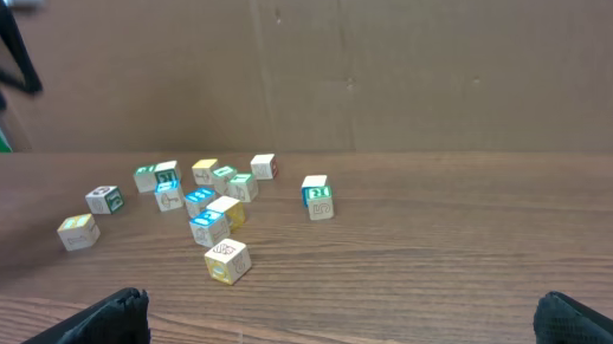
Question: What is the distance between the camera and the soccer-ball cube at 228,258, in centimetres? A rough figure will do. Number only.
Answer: 38

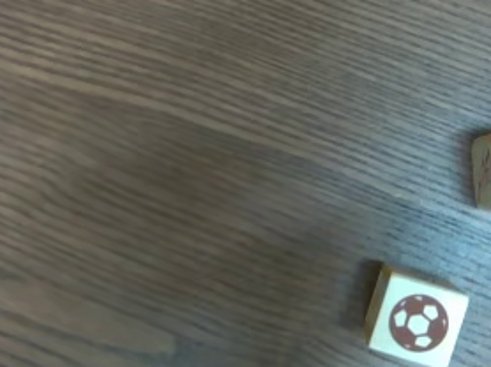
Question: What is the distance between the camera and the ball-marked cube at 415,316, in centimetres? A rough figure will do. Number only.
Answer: 21

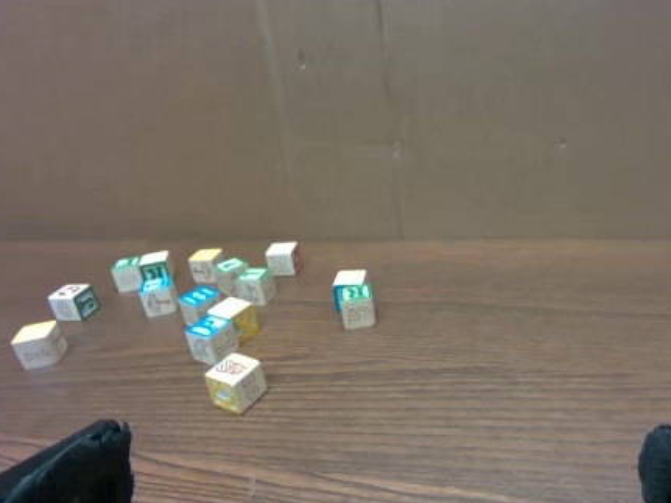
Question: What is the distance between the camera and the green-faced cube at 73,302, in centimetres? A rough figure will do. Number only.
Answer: 53

